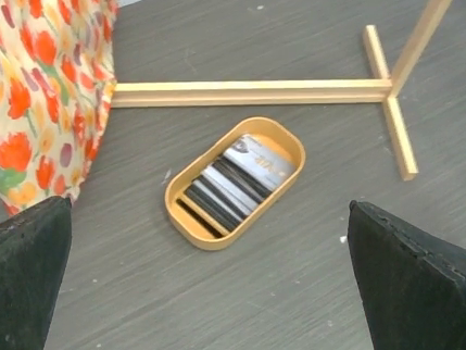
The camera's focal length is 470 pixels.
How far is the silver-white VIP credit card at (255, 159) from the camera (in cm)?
61.9
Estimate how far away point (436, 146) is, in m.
0.664
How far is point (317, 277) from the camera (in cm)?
56.4
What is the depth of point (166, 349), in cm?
51.8
